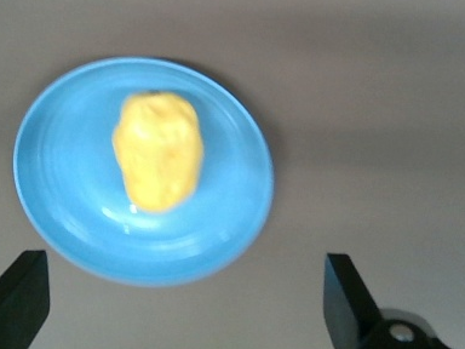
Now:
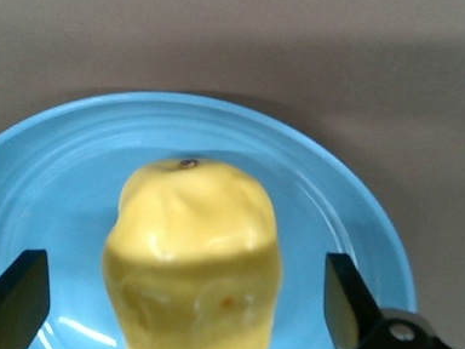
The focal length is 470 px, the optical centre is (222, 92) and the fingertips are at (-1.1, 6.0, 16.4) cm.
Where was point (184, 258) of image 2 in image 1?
[151, 134]
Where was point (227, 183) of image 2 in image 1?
[172, 102]
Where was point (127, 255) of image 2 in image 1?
[124, 134]
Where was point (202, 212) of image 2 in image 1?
[160, 114]
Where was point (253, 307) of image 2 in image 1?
[183, 157]
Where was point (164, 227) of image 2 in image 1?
[141, 120]
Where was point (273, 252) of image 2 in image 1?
[194, 134]
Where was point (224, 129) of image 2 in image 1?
[175, 77]
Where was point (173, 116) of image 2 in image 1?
[148, 70]
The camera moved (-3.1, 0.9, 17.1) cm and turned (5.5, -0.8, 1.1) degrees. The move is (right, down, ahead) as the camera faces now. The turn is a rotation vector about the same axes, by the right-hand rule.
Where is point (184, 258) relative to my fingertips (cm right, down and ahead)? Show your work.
In image 1: (151, 134)
Lens distortion: small
Corrected for the turn = (151, 134) rotated by (-5.5, 0.8, -1.1) degrees = (158, 181)
Disparity in y = 181 - 258 = -77 px
Pixels from centre = 181 - 92 = 89 px
Depth = (focal length × move down - pixels from centre × move ahead) / disparity = (470 × 0.9 - 89 × 17.1) / (-77) = (423 - 1521.9) / (-77) = -1098.9 / (-77) = 14.3 cm
Right of the camera = (x - centre x) × depth / focal length = (184 - 222) × 14.3 / 470 = -1.2 cm
Down from the camera = (y - centre y) × depth / focal length = (258 - 92) × 14.3 / 470 = 5.1 cm
Offset = (right, down, depth) - fingertips = (-1.2, 5.1, 14.3) - (-1.1, 6.0, 16.4) = (-0.1, -0.9, -2.1) cm
Between the fingers? maybe
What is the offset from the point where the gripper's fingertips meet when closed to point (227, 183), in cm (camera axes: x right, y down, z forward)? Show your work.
In image 1: (172, 102)
Lens distortion: small
Corrected for the turn = (172, 102) rotated by (-5.5, 0.8, -1.1) degrees = (179, 148)
Disparity in x = 179 - 227 = -48 px
Pixels from centre = 179 - 222 = -43 px
Depth = (focal length × move right - pixels from centre × move ahead) / disparity = (470 × (-3.1) - (-43) × 17.1) / (-48) = (-1457 - (-735.3)) / (-48) = -721.7 / (-48) = 15.0 cm
Right of the camera = (x - centre x) × depth / focal length = (227 - 222) × 15.0 / 470 = 0.2 cm
Down from the camera = (y - centre y) × depth / focal length = (183 - 92) × 15.0 / 470 = 2.9 cm
Offset = (right, down, depth) - fingertips = (0.2, 2.9, 15.0) - (-1.1, 6.0, 16.4) = (1.3, -3.1, -1.4) cm
Between the fingers? no
